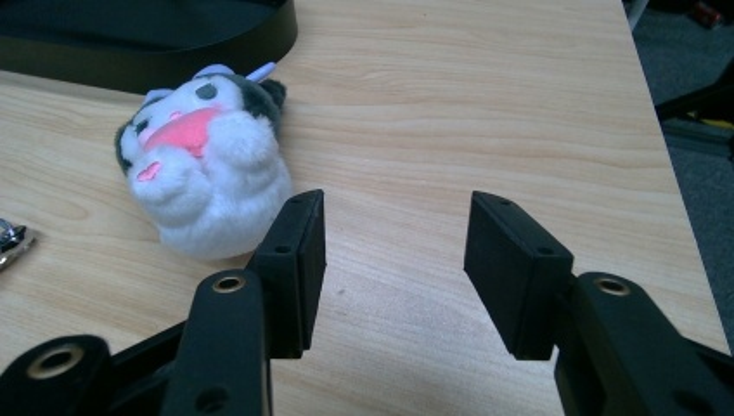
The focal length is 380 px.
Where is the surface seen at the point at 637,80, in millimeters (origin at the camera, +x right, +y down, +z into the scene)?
(176, -83, 240)

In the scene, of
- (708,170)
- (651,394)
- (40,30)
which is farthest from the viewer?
(708,170)

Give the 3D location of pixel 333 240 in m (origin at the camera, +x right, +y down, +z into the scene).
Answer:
(-0.014, 0.014, 0.169)

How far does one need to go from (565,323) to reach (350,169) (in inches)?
5.53

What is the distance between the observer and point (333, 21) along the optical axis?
304 mm

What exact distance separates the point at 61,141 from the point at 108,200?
67mm

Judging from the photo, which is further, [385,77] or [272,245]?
[385,77]

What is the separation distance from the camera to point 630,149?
0.20m

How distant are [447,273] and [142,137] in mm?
137

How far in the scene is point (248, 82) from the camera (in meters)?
0.18

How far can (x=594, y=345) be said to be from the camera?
6.1 centimetres

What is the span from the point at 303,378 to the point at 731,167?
1.26 m

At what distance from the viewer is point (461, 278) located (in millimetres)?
155

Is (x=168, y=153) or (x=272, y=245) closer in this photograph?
(x=272, y=245)

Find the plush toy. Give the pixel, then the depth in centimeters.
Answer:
(203, 169), 12.3 centimeters

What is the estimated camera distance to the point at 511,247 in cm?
8.1

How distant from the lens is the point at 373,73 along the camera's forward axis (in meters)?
0.25

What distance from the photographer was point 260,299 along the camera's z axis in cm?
6.7
